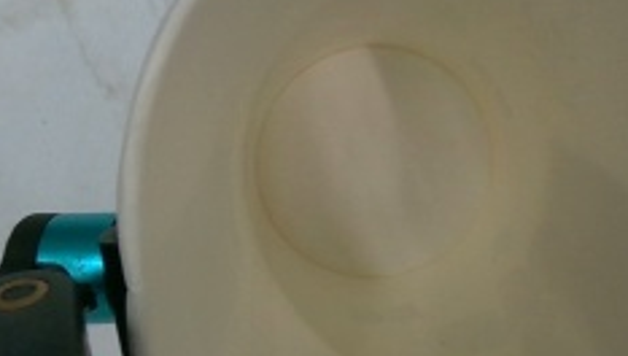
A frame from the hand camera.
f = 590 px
[request] Checking: how far is point 63,117 from my camera right now? No need to be exact.
[reply] 17 centimeters.
[request] I need to know which is nearer the camera, point 28,133 or point 292,230.
[reply] Point 292,230.
[request] please estimate depth for point 397,84
No need to be exact.
[reply] 12 centimeters.
[request] What depth would a depth sensor at the camera report for point 1,60? No need to be exact.
[reply] 17 centimeters.
